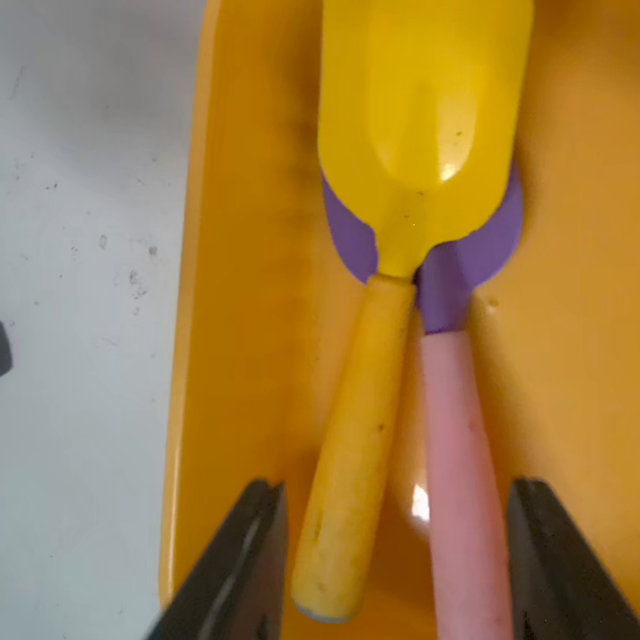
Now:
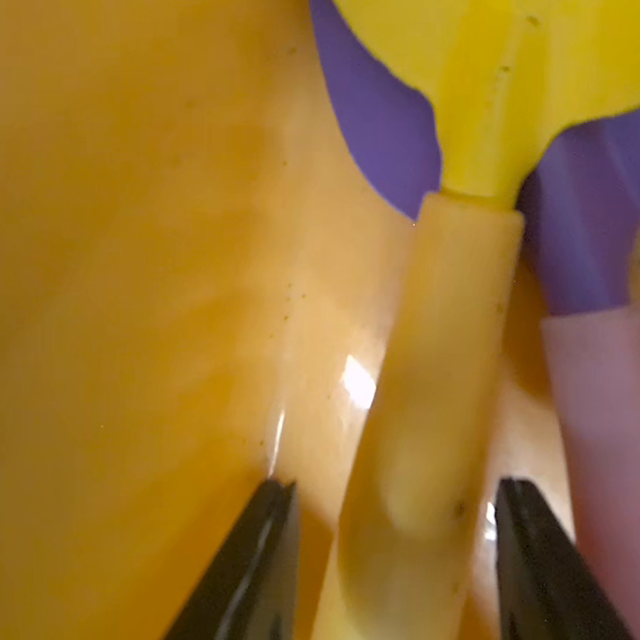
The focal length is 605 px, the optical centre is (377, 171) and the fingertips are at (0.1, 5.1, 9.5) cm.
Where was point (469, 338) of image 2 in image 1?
[385, 345]
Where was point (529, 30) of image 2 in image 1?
[418, 197]
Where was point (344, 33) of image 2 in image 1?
[335, 199]
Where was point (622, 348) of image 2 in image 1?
[451, 350]
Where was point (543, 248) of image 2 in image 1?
[422, 302]
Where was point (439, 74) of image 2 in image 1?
[377, 218]
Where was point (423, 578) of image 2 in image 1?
[360, 460]
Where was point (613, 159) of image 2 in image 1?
[459, 263]
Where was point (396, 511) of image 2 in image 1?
[353, 428]
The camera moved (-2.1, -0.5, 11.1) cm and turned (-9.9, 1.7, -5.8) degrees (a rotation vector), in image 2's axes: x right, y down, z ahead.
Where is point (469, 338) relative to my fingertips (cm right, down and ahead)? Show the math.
Match in image 1: (385, 345)
Lens distortion: small
Corrected for the turn = (385, 345) rotated by (9.9, -1.7, 5.8) degrees = (355, 235)
Disparity in x = 355 - 469 = -114 px
Pixels from centre = 355 - 377 = -22 px
Depth = (focal length · move right - pixels from centre · move ahead) / disparity = (605 · (-2.1) - (-22) · 11.1) / (-114) = (-1270.5 - (-244.2)) / (-114) = -1026.3 / (-114) = 9.0 cm
Right of the camera ≈ 1.4 cm
Down from the camera ≈ 2.3 cm
From the fingertips = (right, down, depth) - fingertips = (1.4, 2.3, 9.0) - (0.1, 5.1, 9.5) = (1.3, -2.8, -0.5) cm
Would the fingertips close on that exact spot? no
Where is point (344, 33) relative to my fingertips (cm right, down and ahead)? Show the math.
Match in image 1: (335, 199)
Lens distortion: small, but non-square pixels can throw off triangulation
Depth by eye ≈ 10.2 cm
Right of the camera = (x - centre x) · depth / focal length = (344 - 377) · 10.2 / 605 = -0.6 cm
Down from the camera = (y - centre y) · depth / focal length = (33 - 171) · 10.2 / 605 = -2.3 cm
From the fingertips = (right, down, depth) - fingertips = (-0.6, -2.3, 10.2) - (0.1, 5.1, 9.5) = (-0.7, -7.4, 0.7) cm
Would the fingertips close on that exact spot? no
